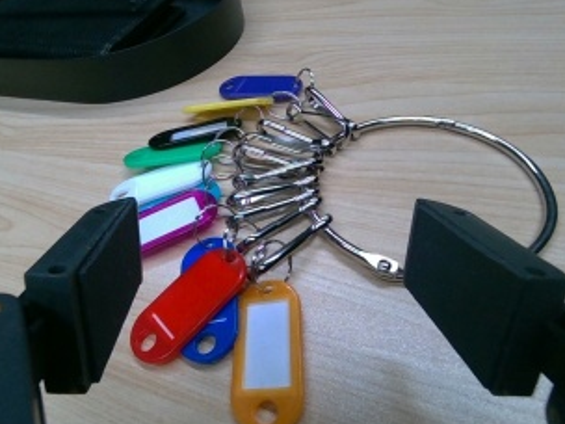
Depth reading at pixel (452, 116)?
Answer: approximately 19.1 centimetres
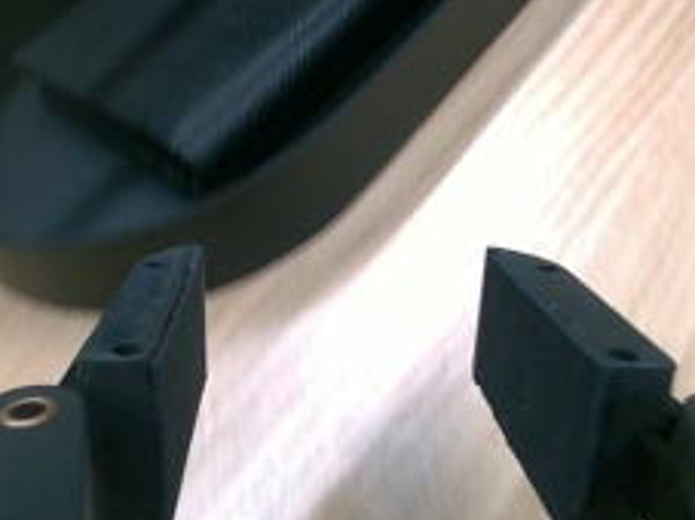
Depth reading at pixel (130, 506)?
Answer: approximately 7.5 centimetres
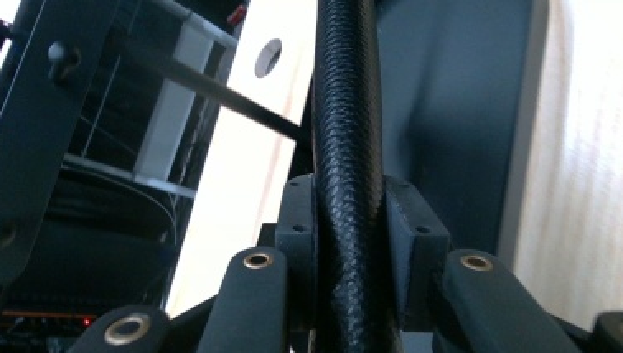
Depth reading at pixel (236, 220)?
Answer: approximately 36.1 centimetres
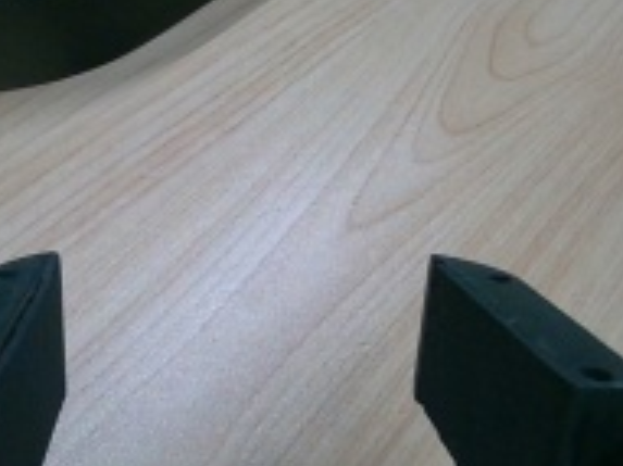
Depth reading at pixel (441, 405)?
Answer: approximately 9.9 centimetres
